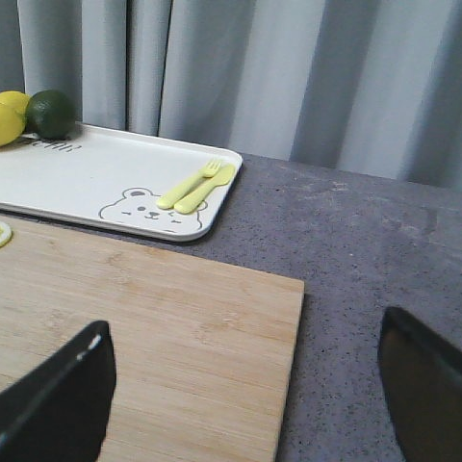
From the wrist camera view, is the wooden cutting board at <204, 329> on the gripper's left side?
Yes.
By how much should the gripper move forward to bring its tips level with the wooden cutting board at <204, 329> in inches?
8.3
